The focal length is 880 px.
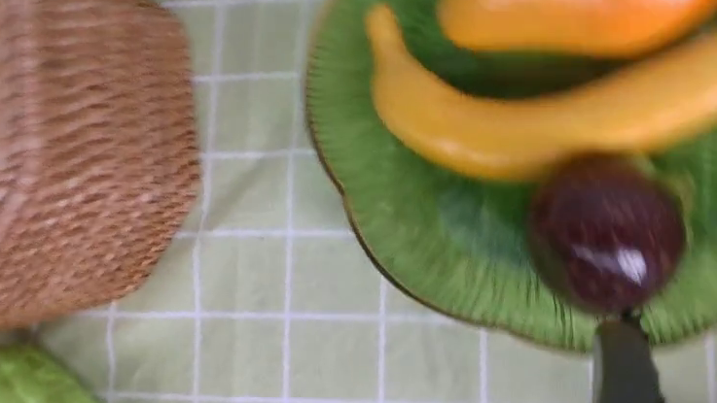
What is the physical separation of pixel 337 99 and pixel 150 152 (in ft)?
0.296

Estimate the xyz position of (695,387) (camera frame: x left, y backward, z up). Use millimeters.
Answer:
(-139, -357, -78)

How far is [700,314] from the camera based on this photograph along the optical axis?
0.329m

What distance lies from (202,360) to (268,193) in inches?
3.46

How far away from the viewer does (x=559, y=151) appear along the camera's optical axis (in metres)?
0.351

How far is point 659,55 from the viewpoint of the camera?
0.357 meters

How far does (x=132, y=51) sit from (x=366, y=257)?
0.463 feet

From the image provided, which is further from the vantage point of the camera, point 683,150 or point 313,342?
point 313,342

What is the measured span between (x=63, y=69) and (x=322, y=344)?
166 mm

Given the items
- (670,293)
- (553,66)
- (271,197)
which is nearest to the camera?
(670,293)

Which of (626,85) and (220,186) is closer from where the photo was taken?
(626,85)

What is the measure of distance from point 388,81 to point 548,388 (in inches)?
5.99

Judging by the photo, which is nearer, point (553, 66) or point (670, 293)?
point (670, 293)

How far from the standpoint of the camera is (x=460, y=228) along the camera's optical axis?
0.396 metres

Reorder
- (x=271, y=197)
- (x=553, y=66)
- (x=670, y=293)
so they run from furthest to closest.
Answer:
(x=271, y=197) → (x=553, y=66) → (x=670, y=293)

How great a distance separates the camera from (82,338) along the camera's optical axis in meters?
0.471

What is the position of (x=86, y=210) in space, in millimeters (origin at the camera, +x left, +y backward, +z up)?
(112, -380, -3)

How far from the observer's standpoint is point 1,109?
346mm

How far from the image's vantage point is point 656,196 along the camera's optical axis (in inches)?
12.62

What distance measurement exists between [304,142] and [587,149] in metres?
0.145

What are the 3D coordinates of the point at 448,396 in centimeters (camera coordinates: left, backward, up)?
(-4.0, -39.6, -8.8)

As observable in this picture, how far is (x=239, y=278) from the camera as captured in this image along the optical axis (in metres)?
0.439

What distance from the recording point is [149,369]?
17.91 inches
